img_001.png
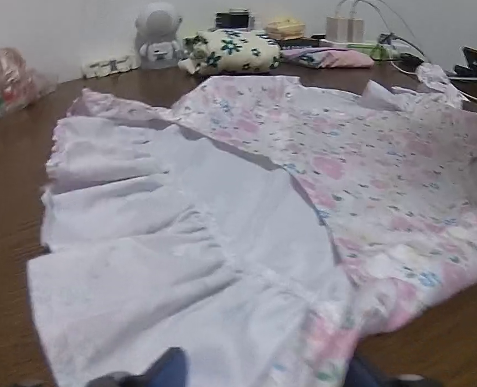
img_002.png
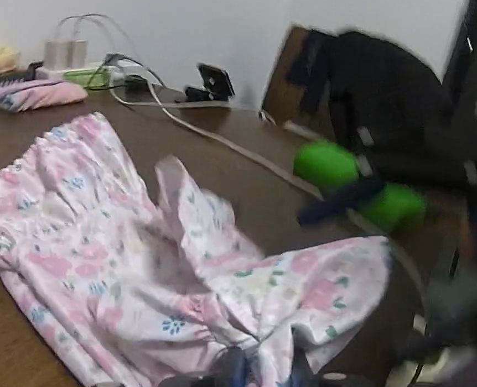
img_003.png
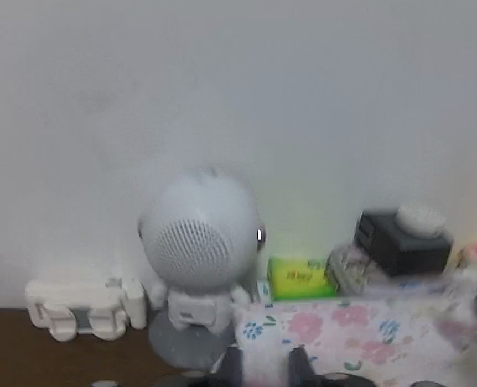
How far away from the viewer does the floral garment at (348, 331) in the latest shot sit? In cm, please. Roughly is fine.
Roughly 16 cm from the viewpoint.
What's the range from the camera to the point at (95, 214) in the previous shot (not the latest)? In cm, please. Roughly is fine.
About 27 cm from the camera.
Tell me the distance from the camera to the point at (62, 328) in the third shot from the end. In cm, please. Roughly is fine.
Maybe 15 cm.
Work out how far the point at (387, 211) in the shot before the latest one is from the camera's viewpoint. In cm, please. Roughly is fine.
Estimated at 39 cm.
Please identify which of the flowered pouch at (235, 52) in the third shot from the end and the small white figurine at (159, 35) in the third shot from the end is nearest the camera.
It's the flowered pouch.
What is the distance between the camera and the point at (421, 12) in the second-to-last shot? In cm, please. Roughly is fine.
The camera is 110 cm from the point at (421, 12) in the second-to-last shot.
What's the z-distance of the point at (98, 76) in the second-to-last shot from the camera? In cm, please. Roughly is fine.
The depth is 71 cm.
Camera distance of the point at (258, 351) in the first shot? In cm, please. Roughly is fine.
The depth is 15 cm.
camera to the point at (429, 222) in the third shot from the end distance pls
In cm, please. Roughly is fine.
That's 25 cm.
